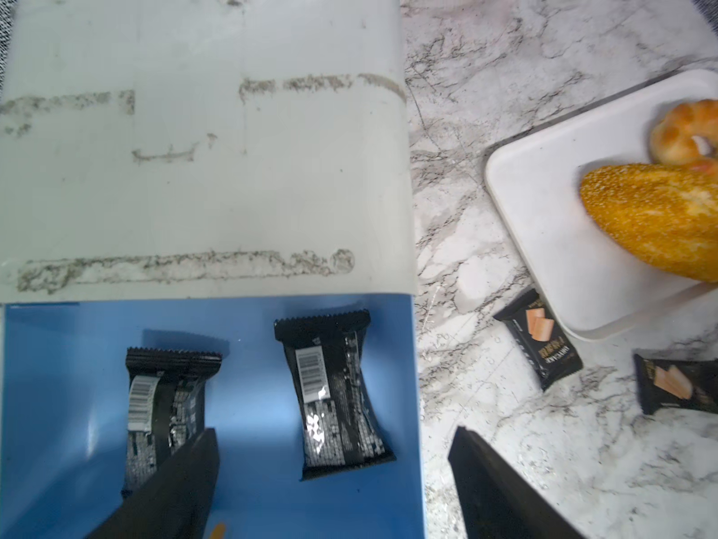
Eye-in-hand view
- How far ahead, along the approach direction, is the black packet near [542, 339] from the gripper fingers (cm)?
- Roughly 17.9 centimetres ahead of the tips.
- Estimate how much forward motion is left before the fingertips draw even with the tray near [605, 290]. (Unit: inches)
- 8.4 inches ahead.
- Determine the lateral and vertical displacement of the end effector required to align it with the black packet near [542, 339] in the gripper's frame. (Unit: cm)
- The gripper should go 21.4 centimetres to the right and 10.3 centimetres down.
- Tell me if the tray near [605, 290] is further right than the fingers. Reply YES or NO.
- YES
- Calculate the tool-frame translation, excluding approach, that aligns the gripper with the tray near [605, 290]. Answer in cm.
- The alignment correction needed for the tray near [605, 290] in the tool frame is 29.2 centimetres to the right and 6.9 centimetres down.
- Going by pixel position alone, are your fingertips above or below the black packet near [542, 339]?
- The fingertips appear below the black packet near [542, 339] in the frame.
